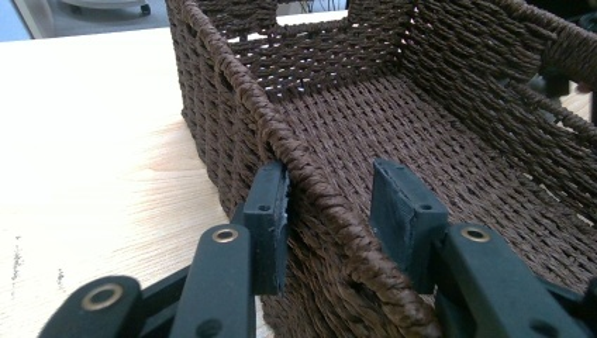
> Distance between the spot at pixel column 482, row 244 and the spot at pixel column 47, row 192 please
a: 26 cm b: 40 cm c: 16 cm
a
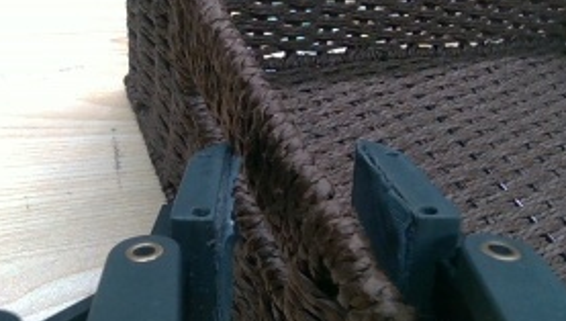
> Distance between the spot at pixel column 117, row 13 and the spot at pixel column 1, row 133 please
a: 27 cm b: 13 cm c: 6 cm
b
